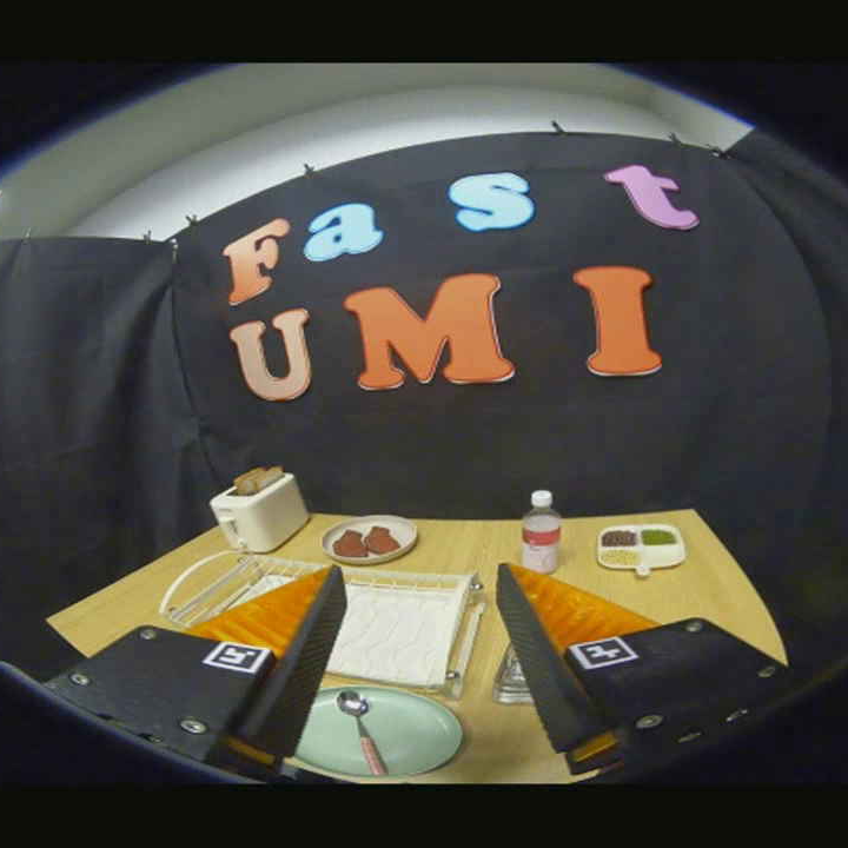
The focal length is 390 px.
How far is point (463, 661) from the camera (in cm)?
41.6
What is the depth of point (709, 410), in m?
0.612
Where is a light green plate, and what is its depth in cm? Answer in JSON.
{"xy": [411, 726], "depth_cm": 30.4}
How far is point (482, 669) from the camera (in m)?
0.402
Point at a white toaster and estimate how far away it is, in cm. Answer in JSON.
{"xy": [264, 516], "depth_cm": 75.5}
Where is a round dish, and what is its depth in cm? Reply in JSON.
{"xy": [401, 528], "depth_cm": 79.3}
